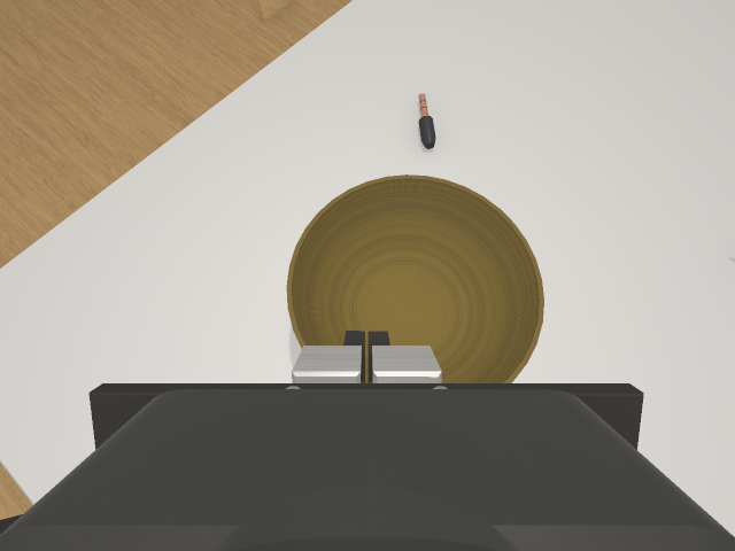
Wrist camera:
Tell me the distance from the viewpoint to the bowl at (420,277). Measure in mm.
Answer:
316 mm
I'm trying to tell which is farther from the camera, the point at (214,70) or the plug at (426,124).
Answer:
The point at (214,70)
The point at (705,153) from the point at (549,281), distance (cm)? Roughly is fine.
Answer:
21 cm
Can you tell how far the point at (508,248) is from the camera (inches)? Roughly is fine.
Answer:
11 in
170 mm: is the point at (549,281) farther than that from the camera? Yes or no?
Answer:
Yes
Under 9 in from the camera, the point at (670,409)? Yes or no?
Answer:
No
